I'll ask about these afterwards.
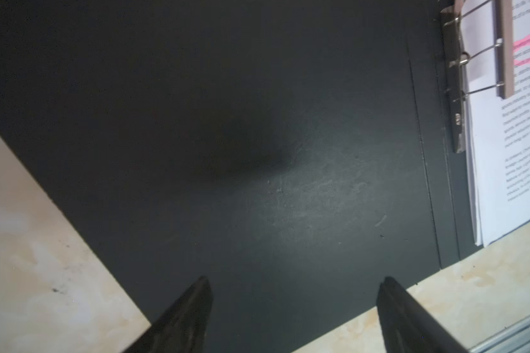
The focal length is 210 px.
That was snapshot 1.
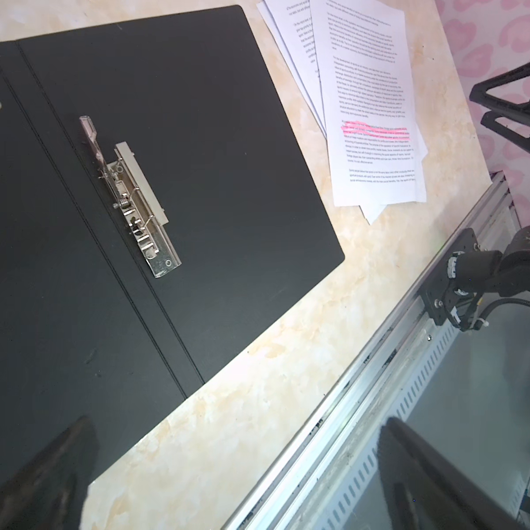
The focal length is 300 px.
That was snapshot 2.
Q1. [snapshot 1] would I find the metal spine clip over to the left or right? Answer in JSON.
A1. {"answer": "right"}

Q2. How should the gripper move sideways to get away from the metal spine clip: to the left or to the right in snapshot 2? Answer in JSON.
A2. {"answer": "right"}

